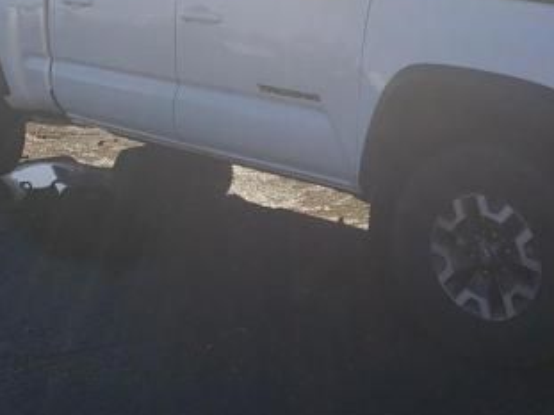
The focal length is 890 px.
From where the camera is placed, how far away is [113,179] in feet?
20.0

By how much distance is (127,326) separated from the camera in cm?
402

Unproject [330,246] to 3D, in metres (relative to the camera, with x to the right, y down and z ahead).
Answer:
(0.31, 0.22, 5.10)

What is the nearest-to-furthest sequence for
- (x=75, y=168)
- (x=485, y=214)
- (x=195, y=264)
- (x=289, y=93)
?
1. (x=485, y=214)
2. (x=289, y=93)
3. (x=195, y=264)
4. (x=75, y=168)

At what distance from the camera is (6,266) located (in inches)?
188

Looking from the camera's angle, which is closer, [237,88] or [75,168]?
[237,88]

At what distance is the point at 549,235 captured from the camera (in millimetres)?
3223

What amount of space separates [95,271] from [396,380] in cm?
189

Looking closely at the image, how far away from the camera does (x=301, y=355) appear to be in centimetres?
370

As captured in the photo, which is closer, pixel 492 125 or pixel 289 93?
pixel 492 125

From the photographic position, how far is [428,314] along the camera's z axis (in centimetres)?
368

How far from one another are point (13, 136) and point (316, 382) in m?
3.34

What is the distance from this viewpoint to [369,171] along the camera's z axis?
385cm

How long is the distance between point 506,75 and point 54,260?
105 inches

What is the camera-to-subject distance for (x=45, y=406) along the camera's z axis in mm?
3336

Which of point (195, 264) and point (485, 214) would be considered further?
point (195, 264)

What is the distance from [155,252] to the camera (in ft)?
16.4

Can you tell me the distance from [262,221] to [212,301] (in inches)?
53.4

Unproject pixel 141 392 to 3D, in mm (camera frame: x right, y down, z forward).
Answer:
(-497, 683, 3427)

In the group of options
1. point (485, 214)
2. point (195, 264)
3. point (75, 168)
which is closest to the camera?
point (485, 214)

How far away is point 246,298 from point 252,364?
73 centimetres

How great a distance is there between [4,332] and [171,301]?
75 centimetres

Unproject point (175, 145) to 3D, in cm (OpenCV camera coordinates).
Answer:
(-54, -34, 487)
